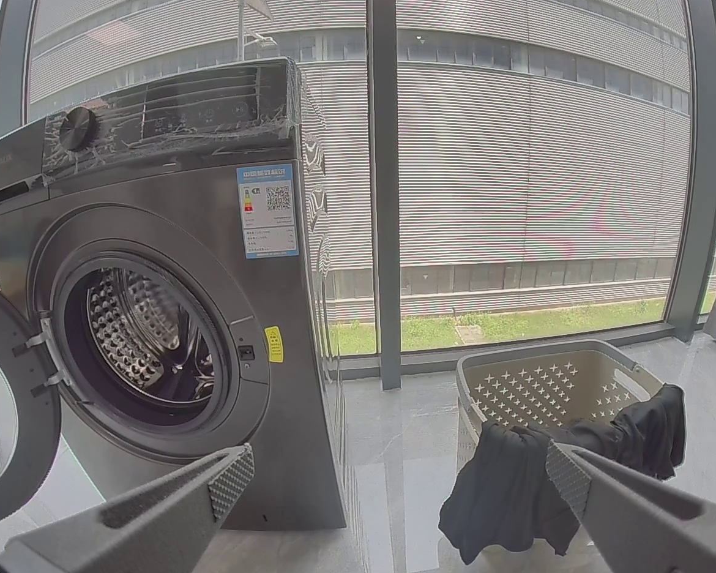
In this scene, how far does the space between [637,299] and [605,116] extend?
33.53 inches

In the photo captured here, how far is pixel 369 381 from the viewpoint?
3.675ft

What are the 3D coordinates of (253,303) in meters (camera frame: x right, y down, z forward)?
(-0.136, 0.022, 0.405)

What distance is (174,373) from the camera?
0.526 m

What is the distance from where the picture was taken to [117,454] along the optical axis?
0.497 meters

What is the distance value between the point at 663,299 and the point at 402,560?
5.440 feet

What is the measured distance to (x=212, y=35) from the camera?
0.816 m

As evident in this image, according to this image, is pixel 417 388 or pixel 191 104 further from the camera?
pixel 417 388

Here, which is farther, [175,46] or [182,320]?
[175,46]

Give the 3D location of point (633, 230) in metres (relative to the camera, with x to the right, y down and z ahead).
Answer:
(1.159, -0.245, 1.045)

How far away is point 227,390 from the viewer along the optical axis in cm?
45.3

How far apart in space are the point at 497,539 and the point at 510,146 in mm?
1083

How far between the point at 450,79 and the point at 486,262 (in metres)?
0.636

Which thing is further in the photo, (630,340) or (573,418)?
(630,340)

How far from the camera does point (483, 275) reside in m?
1.104

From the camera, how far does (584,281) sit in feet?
3.681

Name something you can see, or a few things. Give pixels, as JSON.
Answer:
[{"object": "steel drum", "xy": [144, 332]}]

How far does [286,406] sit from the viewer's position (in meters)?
0.458
